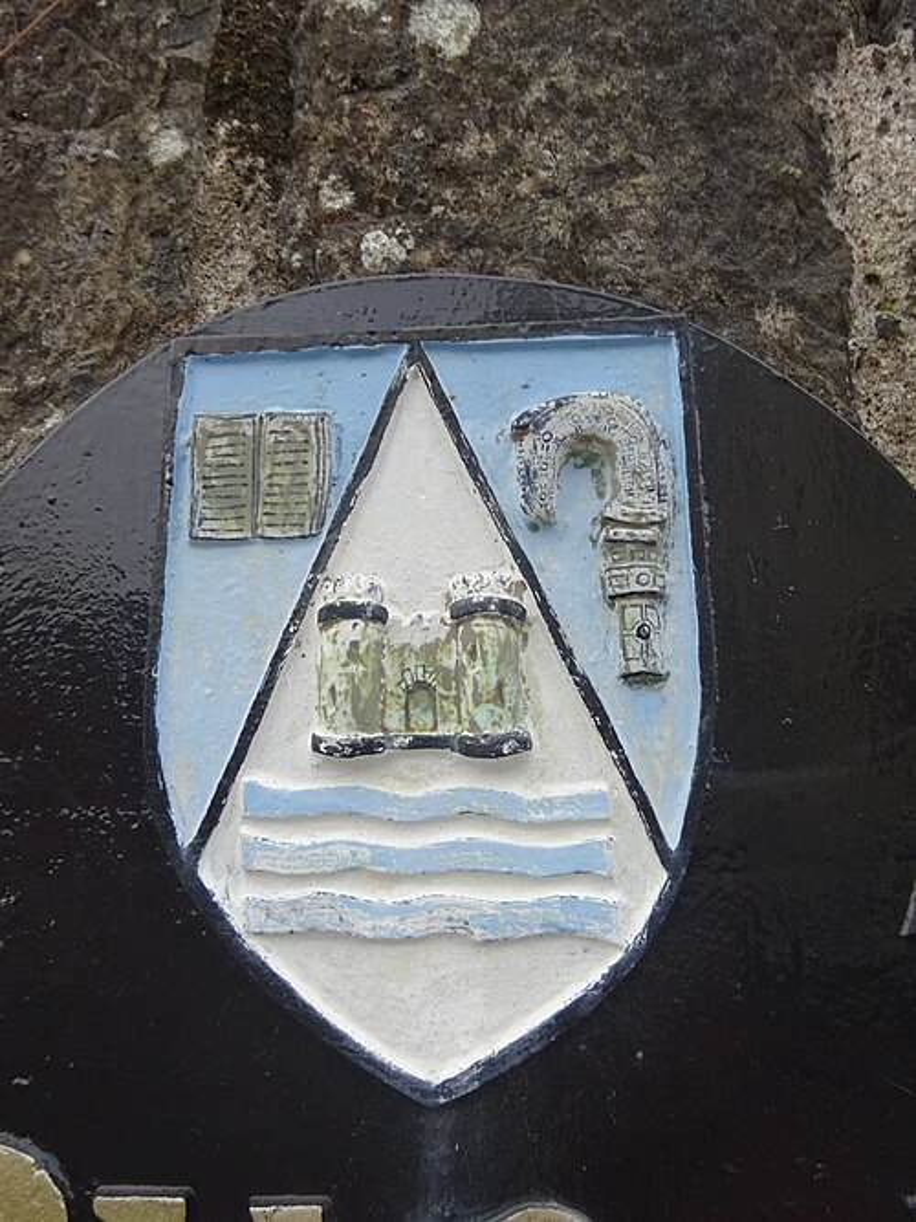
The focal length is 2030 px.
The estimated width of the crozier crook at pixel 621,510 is 0.063 metres.
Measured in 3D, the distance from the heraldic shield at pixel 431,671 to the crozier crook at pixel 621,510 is 0.114 metres.
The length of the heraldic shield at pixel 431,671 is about 0.348 metres.
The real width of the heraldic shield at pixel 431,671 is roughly 0.248 metres.
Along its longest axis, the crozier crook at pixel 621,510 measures 0.137 metres.
